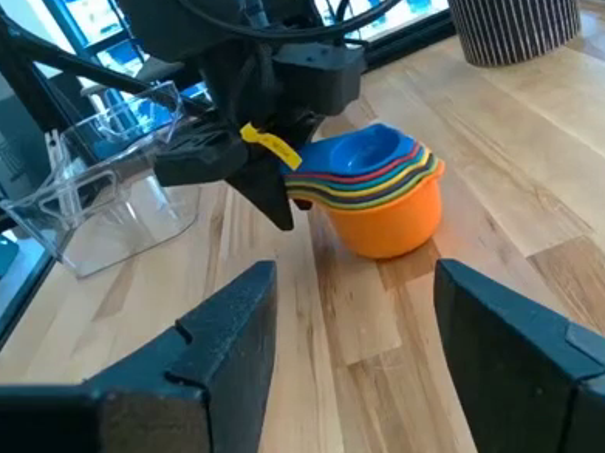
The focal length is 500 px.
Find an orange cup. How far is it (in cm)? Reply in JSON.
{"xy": [382, 232], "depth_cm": 34.0}
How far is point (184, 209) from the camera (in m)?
0.55
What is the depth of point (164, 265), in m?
0.48
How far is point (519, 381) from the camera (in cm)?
7.1
